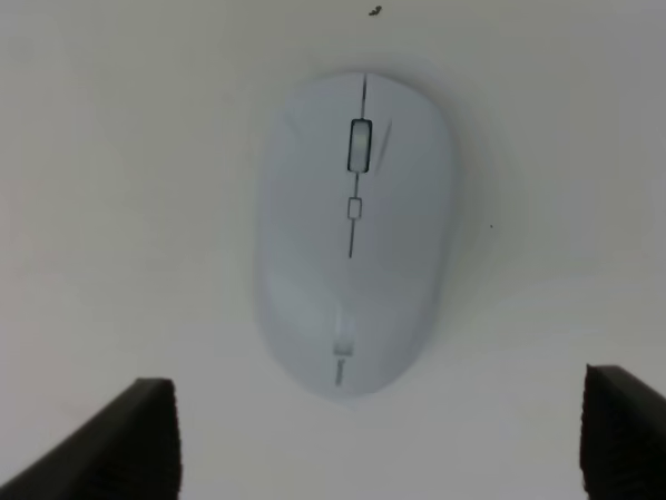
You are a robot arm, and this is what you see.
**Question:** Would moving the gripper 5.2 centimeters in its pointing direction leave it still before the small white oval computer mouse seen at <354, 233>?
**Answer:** Yes.

